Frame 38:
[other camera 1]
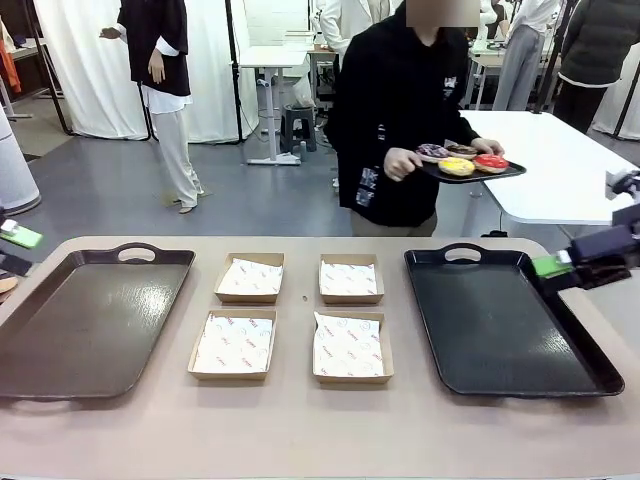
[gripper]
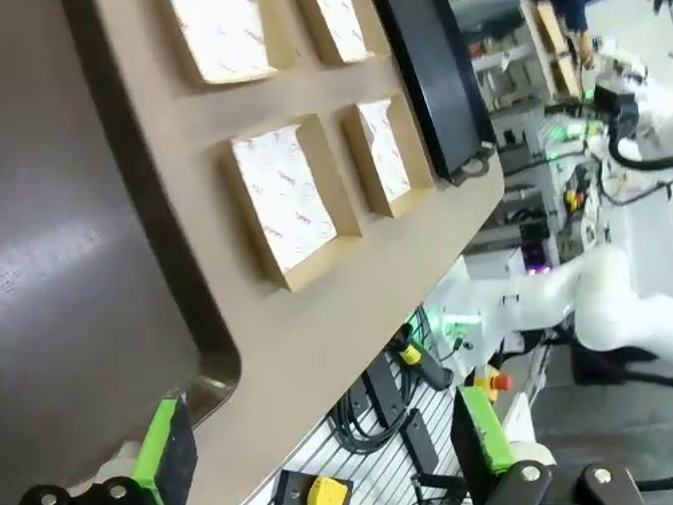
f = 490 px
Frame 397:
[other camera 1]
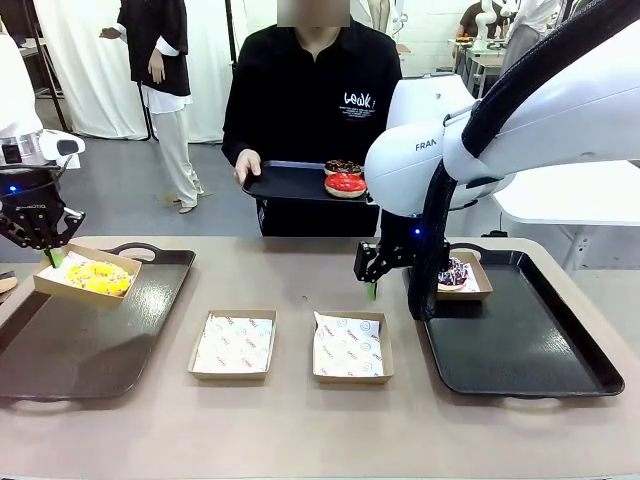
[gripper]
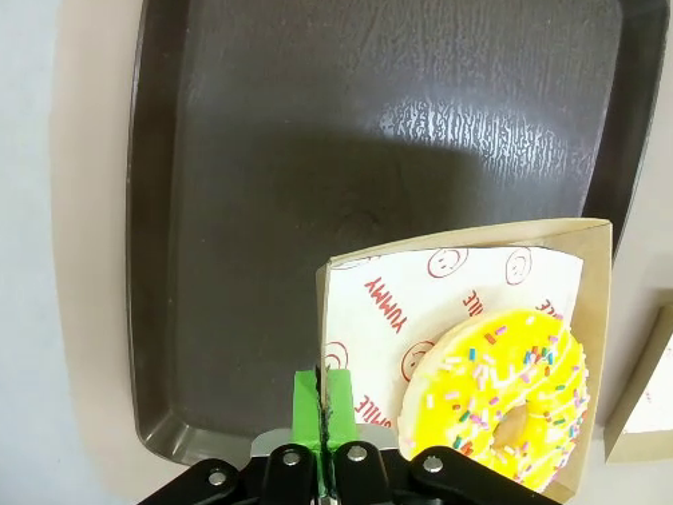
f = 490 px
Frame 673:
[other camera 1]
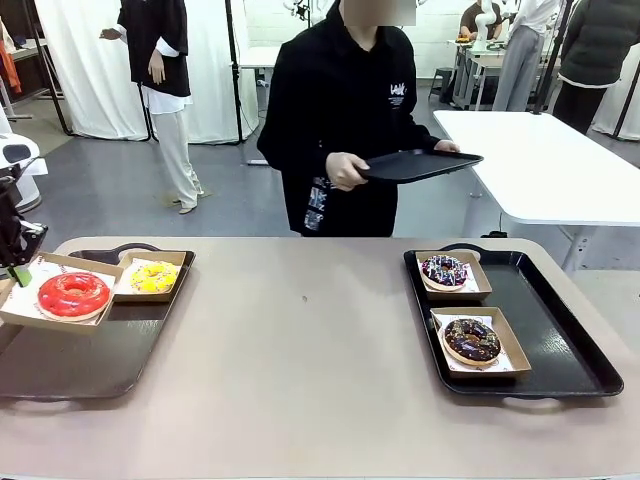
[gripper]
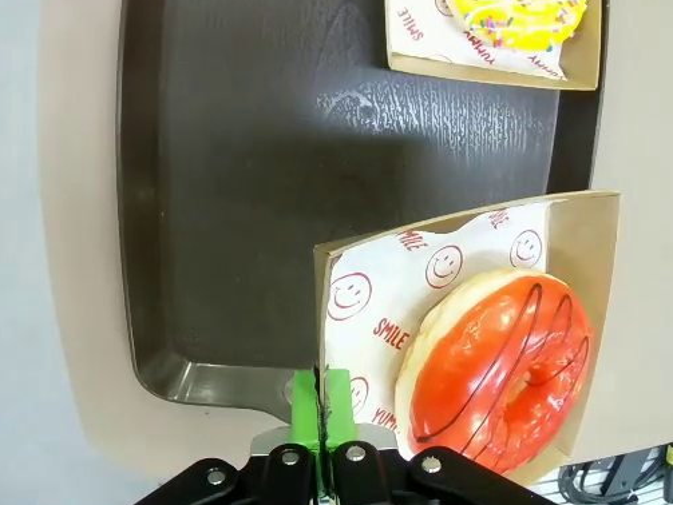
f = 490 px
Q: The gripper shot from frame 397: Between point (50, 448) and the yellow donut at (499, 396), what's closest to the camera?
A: The yellow donut at (499, 396).
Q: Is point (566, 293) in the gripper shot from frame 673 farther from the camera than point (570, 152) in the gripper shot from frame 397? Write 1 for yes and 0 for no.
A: 0
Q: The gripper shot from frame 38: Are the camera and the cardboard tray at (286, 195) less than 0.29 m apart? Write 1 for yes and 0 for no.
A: 0
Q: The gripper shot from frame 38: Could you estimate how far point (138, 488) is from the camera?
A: 0.087 m.
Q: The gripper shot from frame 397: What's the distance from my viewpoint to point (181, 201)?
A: 0.277 m.
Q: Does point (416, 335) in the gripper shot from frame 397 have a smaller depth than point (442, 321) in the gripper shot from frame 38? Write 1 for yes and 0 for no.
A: 1
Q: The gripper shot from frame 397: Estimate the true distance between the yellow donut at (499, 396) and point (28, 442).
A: 1.947 m.
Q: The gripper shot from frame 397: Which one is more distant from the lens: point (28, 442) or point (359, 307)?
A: Point (28, 442).
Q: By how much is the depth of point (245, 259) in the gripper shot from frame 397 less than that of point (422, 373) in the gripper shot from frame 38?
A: 0.591 m.
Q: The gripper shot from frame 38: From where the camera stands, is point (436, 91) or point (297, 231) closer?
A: Point (297, 231).
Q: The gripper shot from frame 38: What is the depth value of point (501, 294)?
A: 0.952 m.
